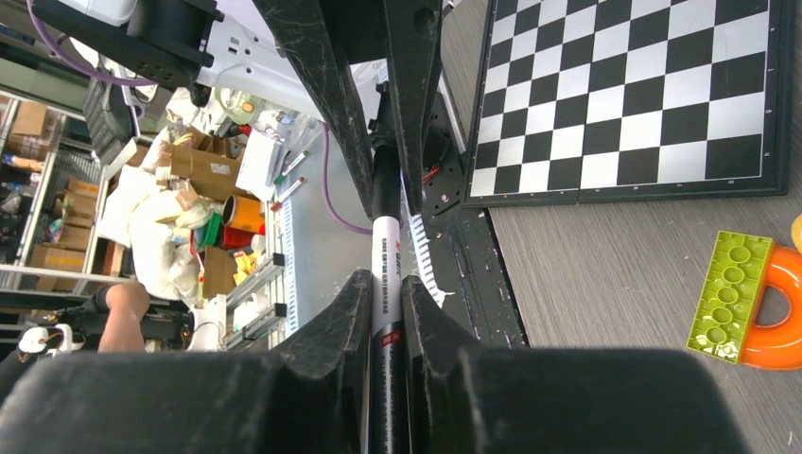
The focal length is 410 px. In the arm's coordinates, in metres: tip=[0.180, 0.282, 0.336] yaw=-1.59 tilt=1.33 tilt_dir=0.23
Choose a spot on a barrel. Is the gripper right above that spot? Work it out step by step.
Barrel: at (386, 260)
Spot straight below the gripper: (640, 338)
Gap right in the image ~ 0.008 m, after correcting for the viewing angle (in raw pixels, the point is left of the landing spot)
Gap up in the image ~ 0.005 m
Image right, in the arm's axes = (cos(yaw), sin(yaw)) = (cos(-1.59), sin(-1.59)) = (-0.019, -1.000)
Image up, in the arm's axes = (-sin(yaw), cos(yaw)) = (1.000, -0.019)
Move = gap right * image right + gap up * image up = 0.008 * (-0.019, -1.000) + 0.005 * (1.000, -0.019) = (0.005, -0.008) m
Target = tip + move = (0.180, 0.282) + (0.005, -0.008) = (0.185, 0.274) m
Distance to move = sqrt(0.005**2 + (-0.008)**2) = 0.009 m
Lined up (within 0.02 m)? 0.009 < 0.02, so yes
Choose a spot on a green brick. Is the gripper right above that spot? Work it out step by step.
Green brick: at (726, 296)
Spot straight below the gripper: (640, 338)
Gap right in the image ~ 0.069 m
Gap up in the image ~ 0.025 m
Image right, in the arm's axes = (cos(yaw), sin(yaw)) = (cos(-1.59), sin(-1.59)) = (-0.019, -1.000)
Image up, in the arm's axes = (-sin(yaw), cos(yaw)) = (1.000, -0.019)
Move = gap right * image right + gap up * image up = 0.069 * (-0.019, -1.000) + 0.025 * (1.000, -0.019) = (0.024, -0.069) m
Target = tip + move = (0.180, 0.282) + (0.024, -0.069) = (0.204, 0.213) m
Distance to move = sqrt(0.024**2 + (-0.069)**2) = 0.073 m
Lined up (within 0.02 m)? 0.073 >= 0.02, so no
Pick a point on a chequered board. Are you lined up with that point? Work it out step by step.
Chequered board: at (624, 95)
Spot straight below the gripper: (640, 338)
Gap right in the image ~ 0.032 m, after correcting for the viewing angle (in raw pixels, the point is left of the landing spot)
Gap up in the image ~ 0.235 m
Image right, in the arm's axes = (cos(yaw), sin(yaw)) = (cos(-1.59), sin(-1.59)) = (-0.019, -1.000)
Image up, in the arm's axes = (-sin(yaw), cos(yaw)) = (1.000, -0.019)
Move = gap right * image right + gap up * image up = 0.032 * (-0.019, -1.000) + 0.235 * (1.000, -0.019) = (0.234, -0.036) m
Target = tip + move = (0.180, 0.282) + (0.234, -0.036) = (0.414, 0.246) m
Distance to move = sqrt(0.234**2 + (-0.036)**2) = 0.237 m
Lined up (within 0.02 m)? 0.237 >= 0.02, so no
